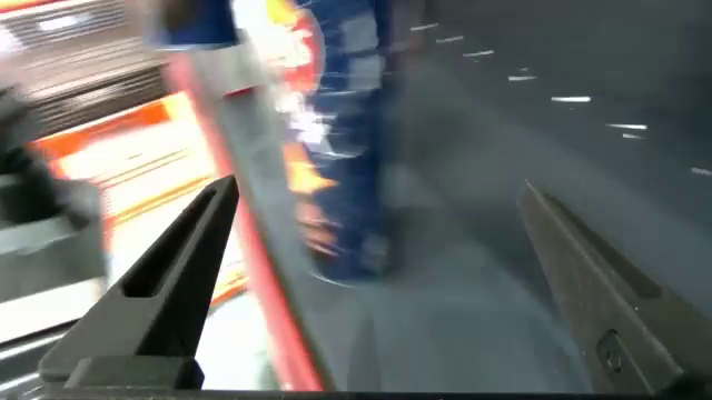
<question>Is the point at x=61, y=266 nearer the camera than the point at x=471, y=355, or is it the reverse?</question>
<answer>the point at x=471, y=355</answer>
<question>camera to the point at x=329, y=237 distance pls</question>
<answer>23.7cm</answer>
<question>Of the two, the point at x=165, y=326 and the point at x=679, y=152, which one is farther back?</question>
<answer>the point at x=679, y=152</answer>
